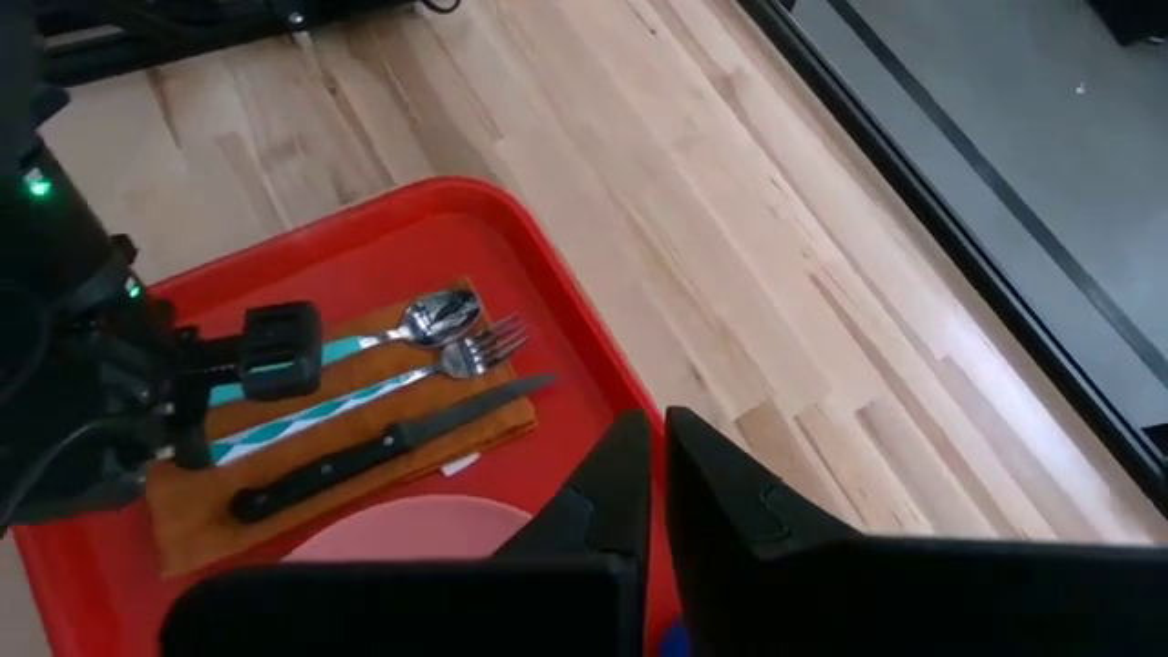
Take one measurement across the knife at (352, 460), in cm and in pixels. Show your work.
Real span ~ 21.1 cm
Opposite edges: (233, 512), (551, 375)
Apparent span = sqrt((551 - 233)**2 + (512 - 375)**2) = 346 px
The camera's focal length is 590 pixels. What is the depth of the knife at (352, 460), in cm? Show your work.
Distance = focal length * real span / apparent span = 590 * 21.1 / 346 = 36.0 cm
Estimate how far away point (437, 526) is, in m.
0.360
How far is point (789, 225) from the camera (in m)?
0.515
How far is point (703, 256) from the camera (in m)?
0.488
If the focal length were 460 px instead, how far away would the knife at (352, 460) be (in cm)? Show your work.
Distance = focal length * real span / apparent span = 460 * 21.1 / 346 = 28.1 cm
